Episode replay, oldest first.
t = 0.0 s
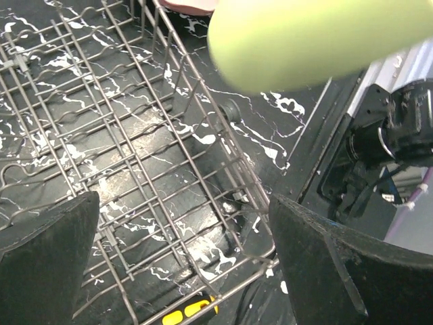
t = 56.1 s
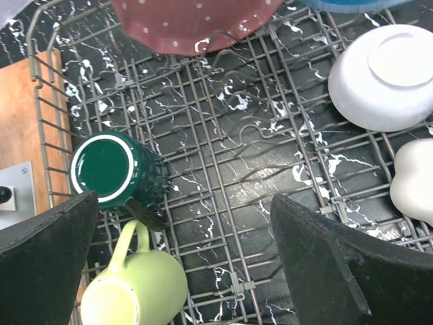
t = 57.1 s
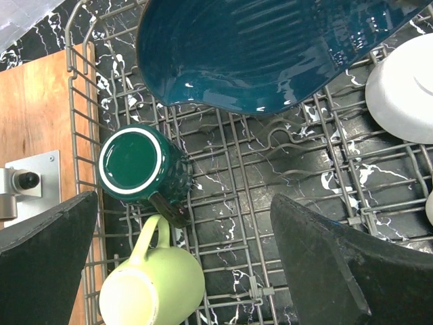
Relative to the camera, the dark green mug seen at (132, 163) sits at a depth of 0.29 meters.
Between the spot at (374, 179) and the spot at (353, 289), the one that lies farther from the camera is the spot at (374, 179).
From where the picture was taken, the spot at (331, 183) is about 0.34 meters away.
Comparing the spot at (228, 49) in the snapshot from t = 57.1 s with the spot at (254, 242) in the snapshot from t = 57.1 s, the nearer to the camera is the spot at (228, 49) in the snapshot from t = 57.1 s.
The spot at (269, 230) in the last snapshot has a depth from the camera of 0.34 meters.
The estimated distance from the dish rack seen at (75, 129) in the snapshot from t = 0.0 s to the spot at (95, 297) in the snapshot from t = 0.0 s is 0.19 meters.
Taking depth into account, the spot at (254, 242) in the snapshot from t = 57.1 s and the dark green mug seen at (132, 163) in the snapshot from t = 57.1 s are 0.17 meters apart.
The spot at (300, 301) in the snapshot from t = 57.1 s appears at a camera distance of 0.12 meters.
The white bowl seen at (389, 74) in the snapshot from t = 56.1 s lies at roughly 0.29 meters from the camera.
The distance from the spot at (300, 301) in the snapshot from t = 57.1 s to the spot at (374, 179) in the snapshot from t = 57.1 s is 0.26 meters.
